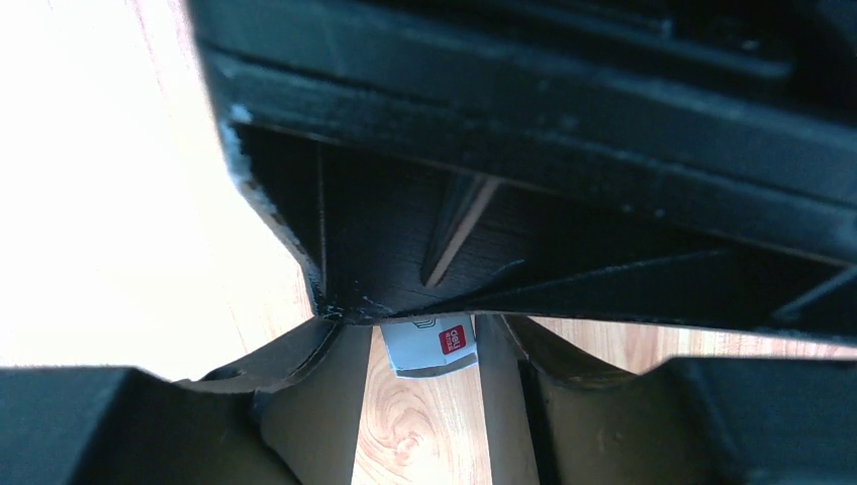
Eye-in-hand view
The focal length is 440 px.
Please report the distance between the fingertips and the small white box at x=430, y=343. From the fingertips, the distance to the small white box at x=430, y=343 comes to 0.8 in.
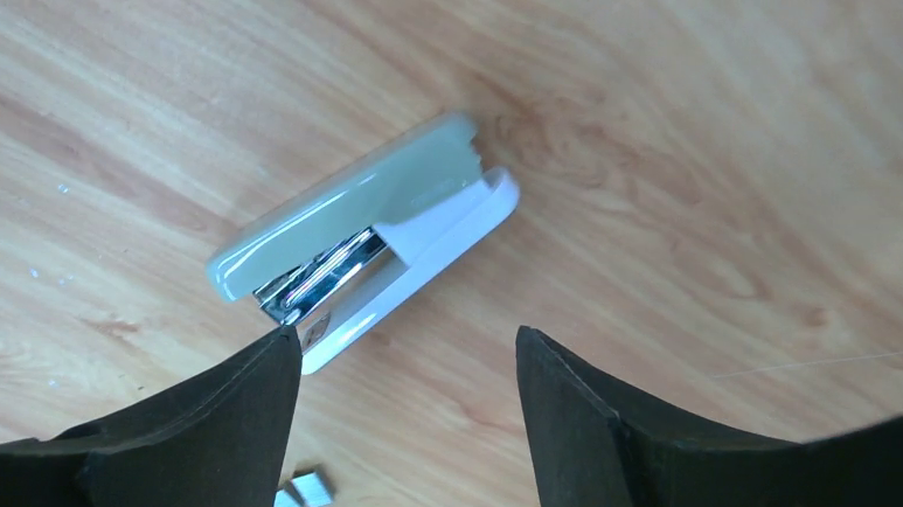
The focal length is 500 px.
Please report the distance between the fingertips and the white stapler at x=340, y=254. From the fingertips, the distance to the white stapler at x=340, y=254 comes to 1.5 in.
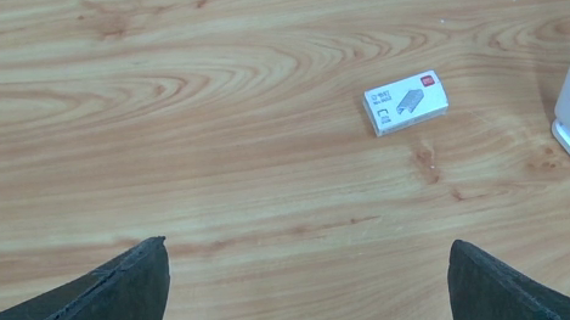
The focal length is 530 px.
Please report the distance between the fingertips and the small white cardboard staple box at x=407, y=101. From the fingertips, the distance to the small white cardboard staple box at x=407, y=101 comes to 9.6 in.
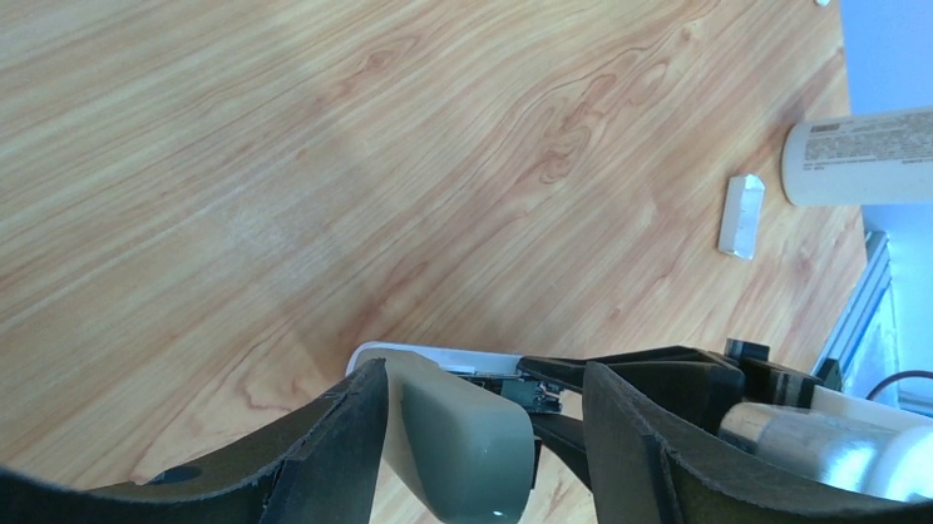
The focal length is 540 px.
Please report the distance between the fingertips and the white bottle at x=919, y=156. From the fingertips, the distance to the white bottle at x=919, y=156 comes to 15.7 in.
